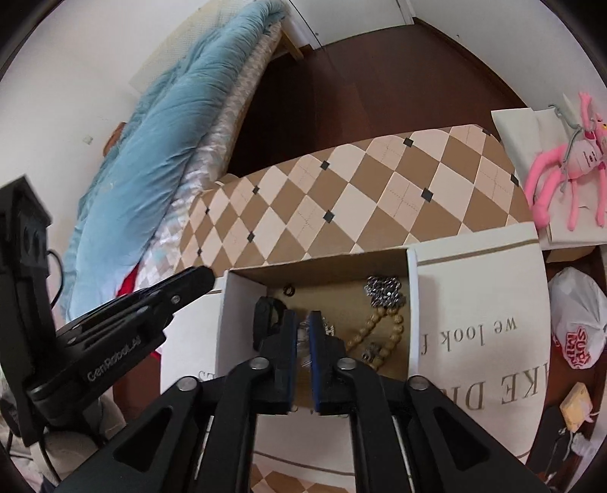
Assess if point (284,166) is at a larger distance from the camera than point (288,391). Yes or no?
Yes.

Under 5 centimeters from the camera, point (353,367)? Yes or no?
No.

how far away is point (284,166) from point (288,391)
33.9 centimeters.

